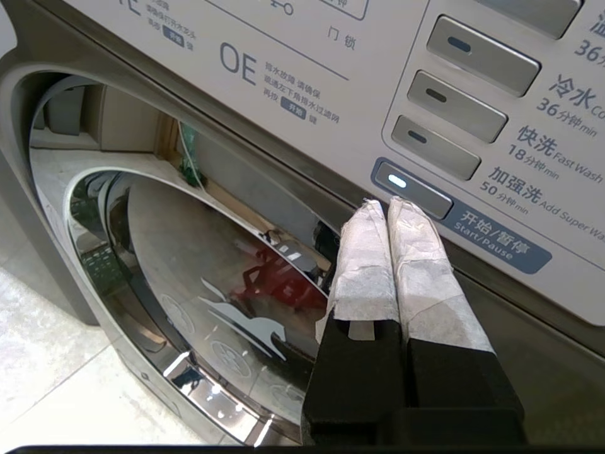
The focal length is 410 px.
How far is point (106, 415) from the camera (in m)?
0.840
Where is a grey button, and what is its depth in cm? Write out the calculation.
Position in the image: (459, 43)
Endpoints: (433, 30), (532, 81)
Size in the image = √((532 − 433)² + (81 − 30)²) = 111 px
True size ≈ 2.9 cm
Distance from the camera = focal length × true size ÷ size in the image = 410 × 2.9 ÷ 111 = 10.7 cm
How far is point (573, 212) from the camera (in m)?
0.122
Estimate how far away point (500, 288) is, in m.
0.161
